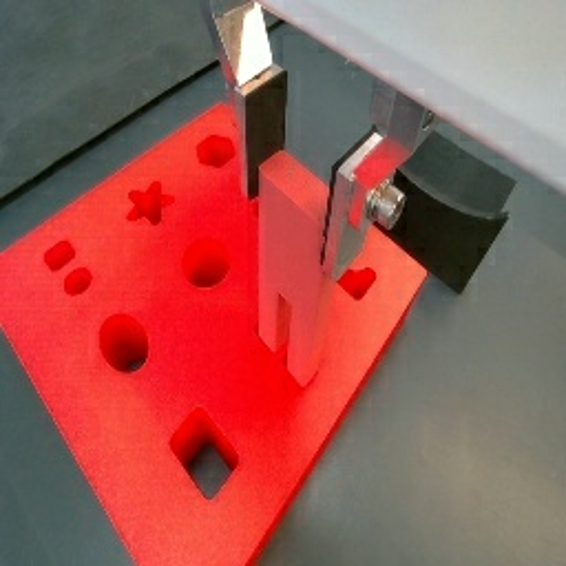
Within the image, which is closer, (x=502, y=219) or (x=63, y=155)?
(x=502, y=219)

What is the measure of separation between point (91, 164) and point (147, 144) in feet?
0.19

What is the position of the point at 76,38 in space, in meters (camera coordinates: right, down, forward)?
(-0.208, -0.193, 0.357)

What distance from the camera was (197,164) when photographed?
0.29 m

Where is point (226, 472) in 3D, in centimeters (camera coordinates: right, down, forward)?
(-3.3, 9.4, 23.2)

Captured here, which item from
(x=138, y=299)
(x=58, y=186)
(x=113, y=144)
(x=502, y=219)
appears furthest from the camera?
(x=113, y=144)

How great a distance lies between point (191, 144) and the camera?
30.1 centimetres

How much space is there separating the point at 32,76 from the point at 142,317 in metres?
0.25

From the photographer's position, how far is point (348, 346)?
224mm

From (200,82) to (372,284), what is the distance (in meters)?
0.32

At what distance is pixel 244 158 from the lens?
0.464ft

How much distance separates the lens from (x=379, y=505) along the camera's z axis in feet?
0.74

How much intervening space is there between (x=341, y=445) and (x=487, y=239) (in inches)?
6.50

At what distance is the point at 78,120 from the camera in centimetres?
36.4

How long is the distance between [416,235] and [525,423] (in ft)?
0.45

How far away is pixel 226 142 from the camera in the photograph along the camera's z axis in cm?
31.5

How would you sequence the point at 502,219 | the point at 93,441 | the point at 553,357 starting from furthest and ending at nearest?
the point at 553,357 > the point at 502,219 > the point at 93,441

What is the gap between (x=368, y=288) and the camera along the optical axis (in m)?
0.26

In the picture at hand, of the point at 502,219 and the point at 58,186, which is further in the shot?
the point at 58,186

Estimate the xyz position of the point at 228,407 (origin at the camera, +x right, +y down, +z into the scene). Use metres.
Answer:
(-0.028, 0.053, 0.201)

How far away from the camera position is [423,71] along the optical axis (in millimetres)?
67

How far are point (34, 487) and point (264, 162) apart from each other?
0.22 meters

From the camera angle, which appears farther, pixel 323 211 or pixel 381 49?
pixel 323 211
